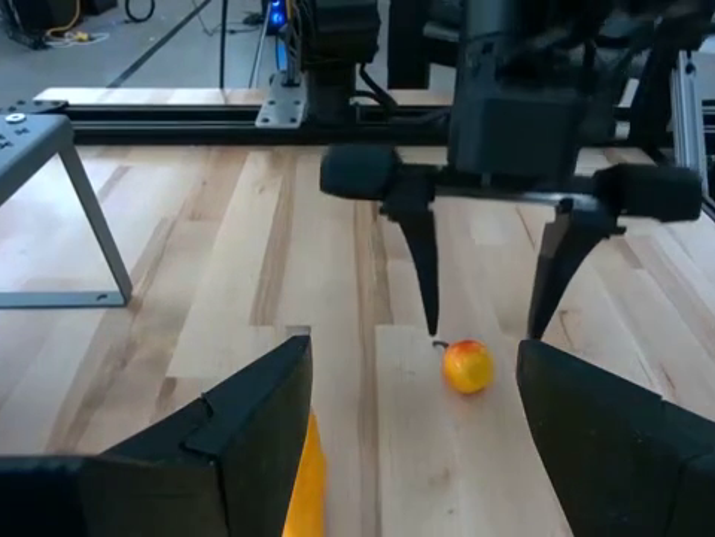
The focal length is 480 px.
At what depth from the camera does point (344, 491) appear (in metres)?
0.243

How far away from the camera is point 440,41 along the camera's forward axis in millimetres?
708

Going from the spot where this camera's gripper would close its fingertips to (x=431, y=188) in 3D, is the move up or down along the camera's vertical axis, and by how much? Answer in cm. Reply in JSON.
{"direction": "up", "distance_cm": 6.2}

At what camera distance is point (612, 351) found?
313 mm

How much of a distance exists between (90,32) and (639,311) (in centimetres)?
472.9

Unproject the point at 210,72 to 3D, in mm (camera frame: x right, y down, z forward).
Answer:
(-991, -1324, 3290)

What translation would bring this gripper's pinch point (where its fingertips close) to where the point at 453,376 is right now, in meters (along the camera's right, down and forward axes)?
(0.042, 0.043, 0.169)

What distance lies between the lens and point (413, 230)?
0.830 ft

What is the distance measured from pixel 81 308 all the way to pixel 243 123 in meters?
0.291

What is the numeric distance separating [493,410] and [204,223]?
28.9cm

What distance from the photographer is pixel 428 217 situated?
9.69 inches

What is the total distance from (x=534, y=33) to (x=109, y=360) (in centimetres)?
30.4

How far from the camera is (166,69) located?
130.24 inches

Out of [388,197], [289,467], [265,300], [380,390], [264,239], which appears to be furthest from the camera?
[264,239]

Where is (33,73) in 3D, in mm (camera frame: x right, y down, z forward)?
(-2130, -1279, 3219)

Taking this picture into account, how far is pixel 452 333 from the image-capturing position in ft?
1.073

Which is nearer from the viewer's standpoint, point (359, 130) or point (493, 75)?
point (493, 75)

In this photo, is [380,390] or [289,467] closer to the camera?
[289,467]

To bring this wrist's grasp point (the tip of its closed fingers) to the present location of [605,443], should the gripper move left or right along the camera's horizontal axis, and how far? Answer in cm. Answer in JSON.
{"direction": "right", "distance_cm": 2.5}

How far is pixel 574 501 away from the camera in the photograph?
0.082 meters

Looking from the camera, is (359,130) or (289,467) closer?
(289,467)

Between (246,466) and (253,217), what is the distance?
38.4cm

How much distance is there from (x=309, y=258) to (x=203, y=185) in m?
0.161

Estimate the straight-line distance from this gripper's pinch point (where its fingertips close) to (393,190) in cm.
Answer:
15.3

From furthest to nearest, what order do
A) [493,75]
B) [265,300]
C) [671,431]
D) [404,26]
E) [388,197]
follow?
[404,26], [265,300], [388,197], [493,75], [671,431]

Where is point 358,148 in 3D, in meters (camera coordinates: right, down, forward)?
(0.000, -0.062, 0.249)

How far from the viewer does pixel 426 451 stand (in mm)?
260
